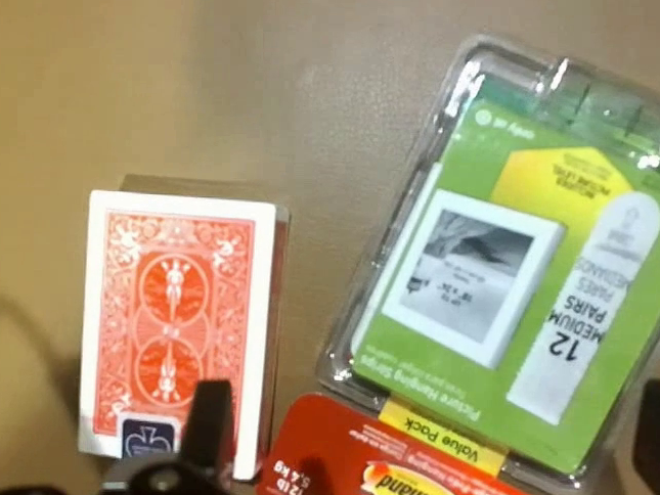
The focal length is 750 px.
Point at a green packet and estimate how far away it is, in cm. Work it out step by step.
Position in the image: (538, 261)
Opposite edges: (454, 431), (625, 83)
Size in the image = √((625 - 454)² + (431 - 83)²) = 388 px
True size ≈ 12.3 cm
Distance from the camera = focal length · true size / size in the image = 750 · 12.3 / 388 = 23.8 cm
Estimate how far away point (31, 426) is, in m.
0.325
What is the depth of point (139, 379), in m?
0.259
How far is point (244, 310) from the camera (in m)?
0.248
